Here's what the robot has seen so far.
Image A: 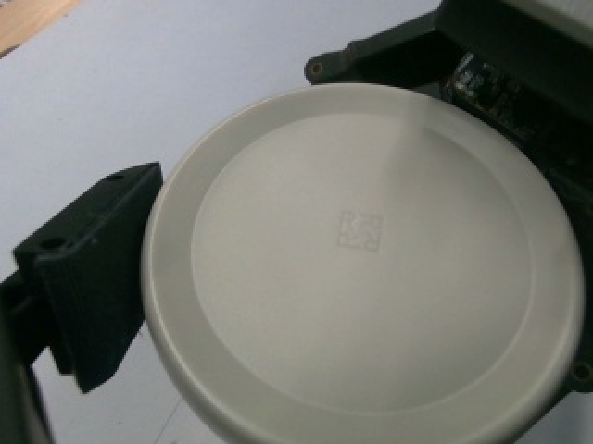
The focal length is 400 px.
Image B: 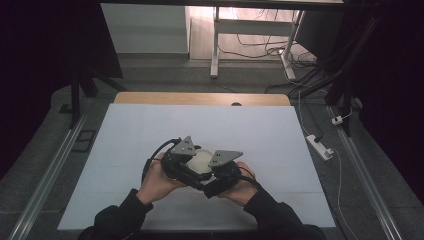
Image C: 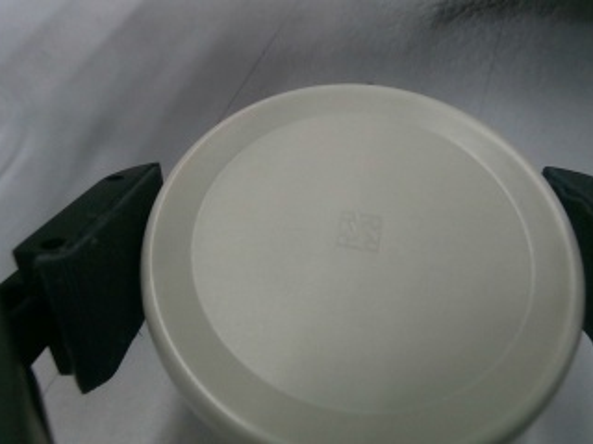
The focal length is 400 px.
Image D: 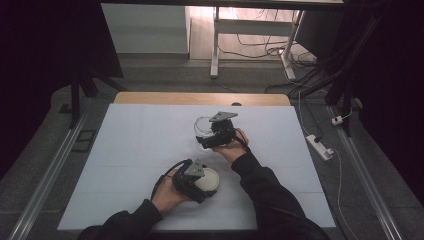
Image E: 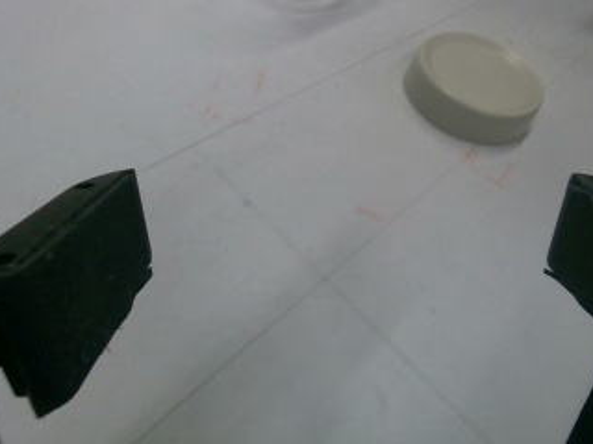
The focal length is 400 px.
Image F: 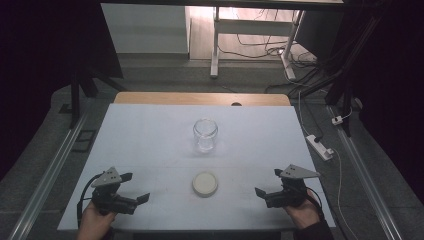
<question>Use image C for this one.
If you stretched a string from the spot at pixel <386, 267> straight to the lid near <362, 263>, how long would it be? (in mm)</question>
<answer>Best guess: 4 mm.</answer>
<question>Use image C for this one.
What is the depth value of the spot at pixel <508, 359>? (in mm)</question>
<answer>The camera is 62 mm from the spot at pixel <508, 359>.</answer>
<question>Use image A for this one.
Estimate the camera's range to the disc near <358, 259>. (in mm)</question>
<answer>72 mm or so.</answer>
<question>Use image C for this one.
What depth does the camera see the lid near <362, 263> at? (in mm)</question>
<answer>Approximately 71 mm.</answer>
